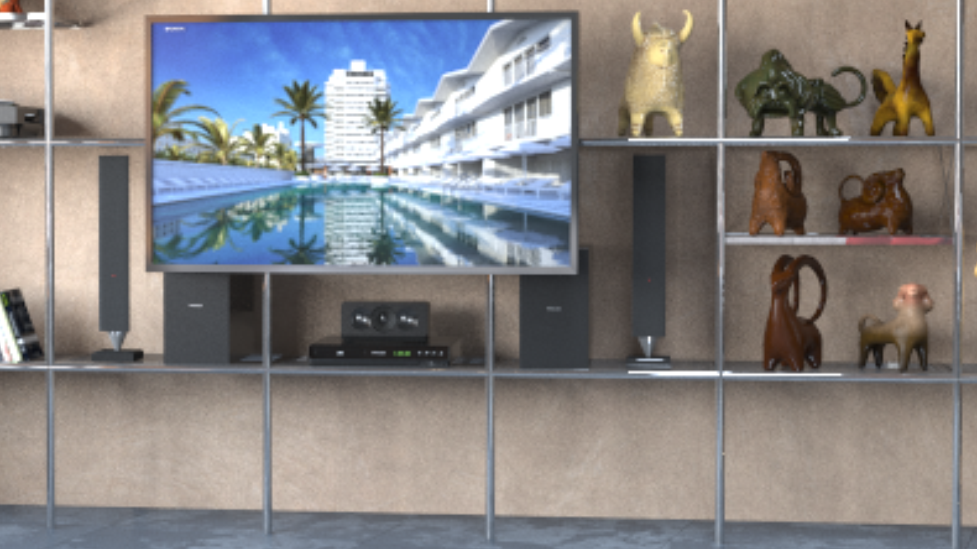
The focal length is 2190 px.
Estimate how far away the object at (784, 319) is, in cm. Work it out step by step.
Edges: (799, 255), (790, 370)
True span ≈ 28.8 cm
Span in pixels = √((799 − 790)² + (370 − 255)²) = 115 px
Depth = focal length × true span ÷ span in pixels = 2190 × 28.8 ÷ 115 = 548.5 cm
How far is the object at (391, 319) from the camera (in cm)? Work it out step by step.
Edges: (341, 322), (429, 322)
True span ≈ 22.7 cm
Span in pixels = 429 − 341 = 88 px
Depth = focal length × true span ÷ span in pixels = 2190 × 22.7 ÷ 88 = 564.9 cm
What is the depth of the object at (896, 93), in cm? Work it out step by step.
Edges: (906, 25), (908, 131)
True span ≈ 26.3 cm
Span in pixels = √((908 − 906)² + (131 − 25)²) = 106 px
Depth = focal length × true span ÷ span in pixels = 2190 × 26.3 ÷ 106 = 543.4 cm
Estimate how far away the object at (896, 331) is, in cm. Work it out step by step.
Edges: (900, 287), (900, 372)
True span ≈ 21.1 cm
Span in pixels = 372 − 287 = 85 px
Depth = focal length × true span ÷ span in pixels = 2190 × 21.1 ÷ 85 = 543.6 cm
